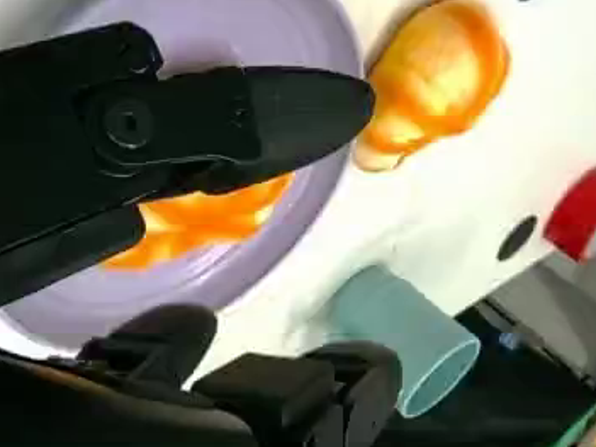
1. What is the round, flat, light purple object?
It is a plate.
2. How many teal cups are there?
There is one teal cup.
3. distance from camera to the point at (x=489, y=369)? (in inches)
41.7
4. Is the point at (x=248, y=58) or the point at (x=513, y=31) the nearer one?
point at (x=248, y=58)
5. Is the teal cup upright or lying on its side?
Lying on its side
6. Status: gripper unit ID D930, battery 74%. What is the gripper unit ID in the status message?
The gripper unit ID is D930.
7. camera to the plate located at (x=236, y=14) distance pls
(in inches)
10.8
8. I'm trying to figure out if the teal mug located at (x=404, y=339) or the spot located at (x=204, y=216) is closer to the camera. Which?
spot located at (x=204, y=216)
